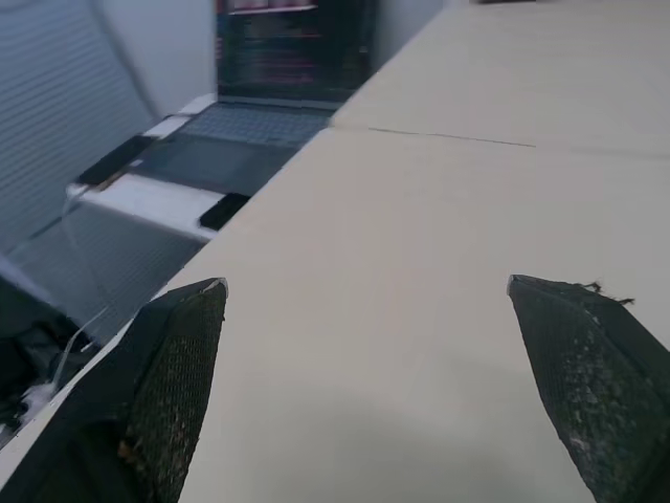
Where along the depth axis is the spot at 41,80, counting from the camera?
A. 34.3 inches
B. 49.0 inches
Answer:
A
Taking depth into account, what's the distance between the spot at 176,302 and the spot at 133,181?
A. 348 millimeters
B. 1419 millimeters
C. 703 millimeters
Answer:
C
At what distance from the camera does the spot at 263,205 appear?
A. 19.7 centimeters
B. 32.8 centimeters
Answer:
B
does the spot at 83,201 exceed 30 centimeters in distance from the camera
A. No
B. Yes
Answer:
B
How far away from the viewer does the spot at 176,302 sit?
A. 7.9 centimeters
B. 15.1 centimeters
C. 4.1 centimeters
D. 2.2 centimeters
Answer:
A
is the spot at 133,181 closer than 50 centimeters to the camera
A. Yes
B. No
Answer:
B
